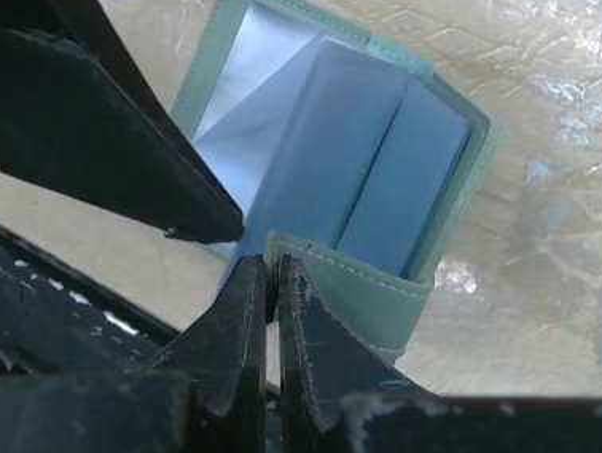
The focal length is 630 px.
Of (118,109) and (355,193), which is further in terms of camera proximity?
(355,193)

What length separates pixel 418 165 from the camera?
0.155 m

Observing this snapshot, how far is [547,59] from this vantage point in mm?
201

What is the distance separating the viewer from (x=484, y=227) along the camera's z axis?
220 mm

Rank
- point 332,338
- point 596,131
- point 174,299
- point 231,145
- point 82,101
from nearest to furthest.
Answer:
point 332,338 < point 82,101 < point 596,131 < point 231,145 < point 174,299

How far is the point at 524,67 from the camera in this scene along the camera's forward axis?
0.669 ft

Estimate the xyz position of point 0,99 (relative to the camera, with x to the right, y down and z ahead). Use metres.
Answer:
(-0.072, -0.030, 0.145)

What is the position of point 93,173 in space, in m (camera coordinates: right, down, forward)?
(-0.053, -0.014, 0.159)

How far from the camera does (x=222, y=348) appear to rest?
9.1 cm

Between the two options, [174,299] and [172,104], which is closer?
[172,104]

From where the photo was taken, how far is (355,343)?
9.5cm

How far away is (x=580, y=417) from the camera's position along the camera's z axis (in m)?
0.034

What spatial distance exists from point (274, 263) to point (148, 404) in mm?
112

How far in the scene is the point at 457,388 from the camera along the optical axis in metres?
0.236

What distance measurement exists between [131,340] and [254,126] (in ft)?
0.376

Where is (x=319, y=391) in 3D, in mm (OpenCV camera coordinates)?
(2, 19, 75)

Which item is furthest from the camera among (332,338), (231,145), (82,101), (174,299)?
(174,299)

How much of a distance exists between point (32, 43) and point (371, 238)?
0.091 metres

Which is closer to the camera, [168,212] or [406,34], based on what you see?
[168,212]

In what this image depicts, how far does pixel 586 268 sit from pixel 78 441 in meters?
0.210

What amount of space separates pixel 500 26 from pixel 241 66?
0.090 meters

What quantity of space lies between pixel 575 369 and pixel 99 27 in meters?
0.189

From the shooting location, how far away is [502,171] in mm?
214
